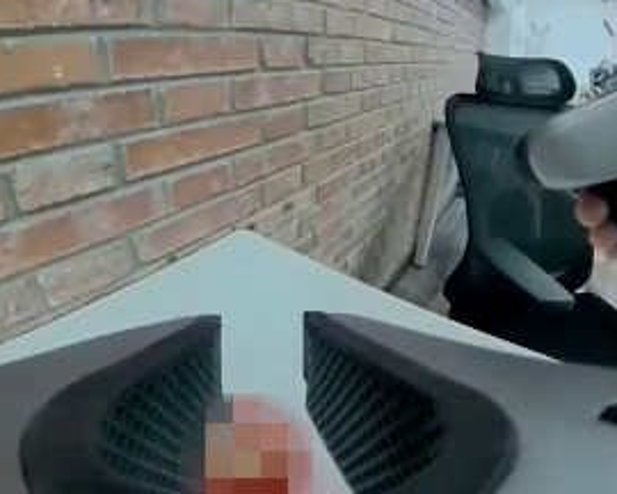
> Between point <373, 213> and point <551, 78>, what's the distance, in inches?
About 27.6 in.
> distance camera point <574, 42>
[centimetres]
About 264.6 cm.
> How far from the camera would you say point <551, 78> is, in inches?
About 34.3 in.
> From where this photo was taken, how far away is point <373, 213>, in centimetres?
About 106.2 cm.
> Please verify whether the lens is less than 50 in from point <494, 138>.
Yes.
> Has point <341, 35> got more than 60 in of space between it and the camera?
No.
